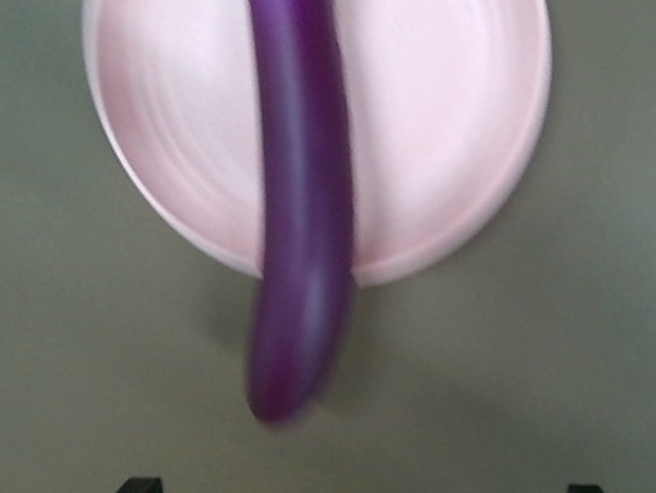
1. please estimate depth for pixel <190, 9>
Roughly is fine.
32 centimetres.
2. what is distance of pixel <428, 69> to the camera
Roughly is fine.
31 centimetres.
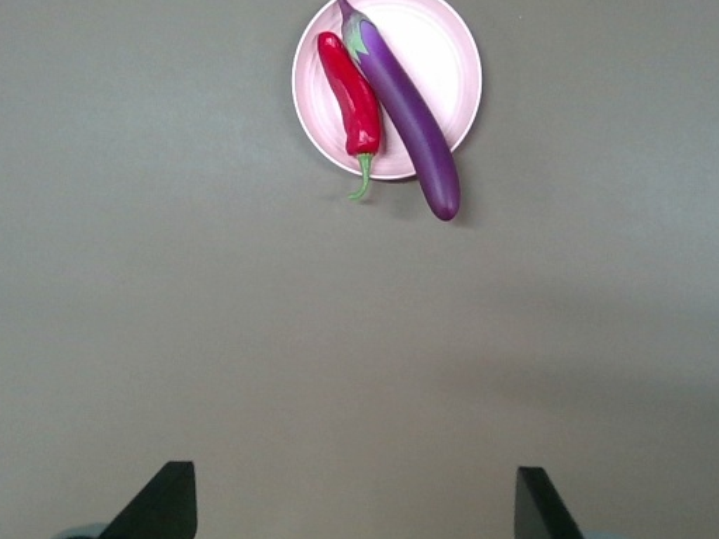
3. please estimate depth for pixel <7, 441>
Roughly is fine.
70 centimetres.
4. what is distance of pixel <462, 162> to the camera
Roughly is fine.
60 centimetres.
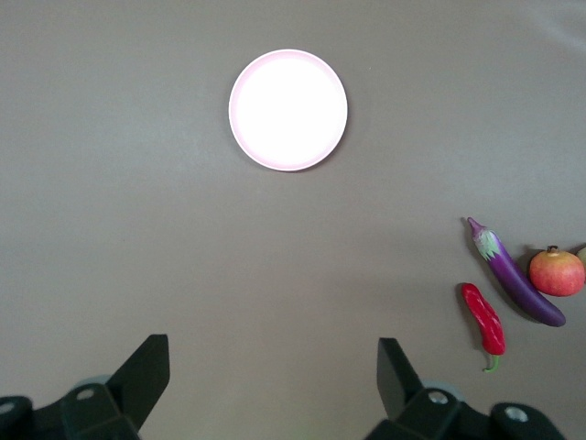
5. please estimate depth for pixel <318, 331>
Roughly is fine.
66 centimetres.
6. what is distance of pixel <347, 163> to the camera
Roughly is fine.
62 centimetres.
